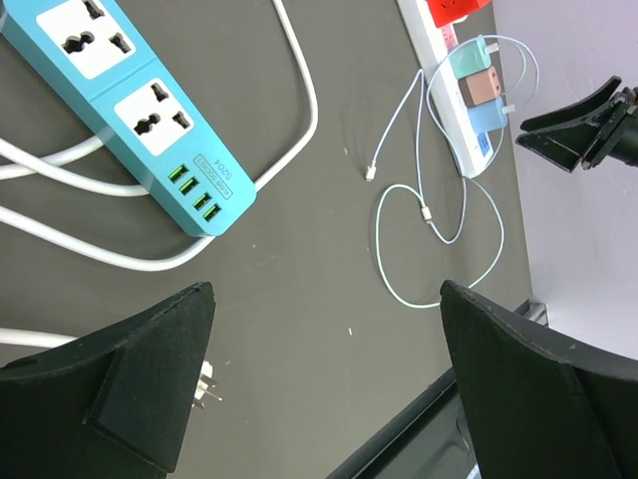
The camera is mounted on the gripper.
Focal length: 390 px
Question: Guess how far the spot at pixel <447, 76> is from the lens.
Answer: 52.7cm.

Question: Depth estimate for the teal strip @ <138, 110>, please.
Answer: 22.1cm.

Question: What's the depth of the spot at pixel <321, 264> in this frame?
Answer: 37.5cm.

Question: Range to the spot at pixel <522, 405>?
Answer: 8.7cm.

